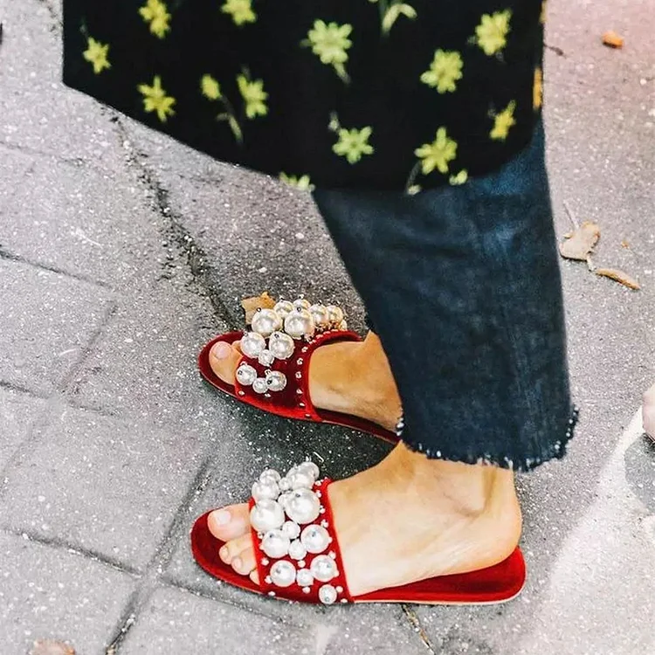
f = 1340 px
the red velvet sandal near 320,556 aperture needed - 10.0 cm
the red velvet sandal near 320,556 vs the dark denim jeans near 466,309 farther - The red velvet sandal
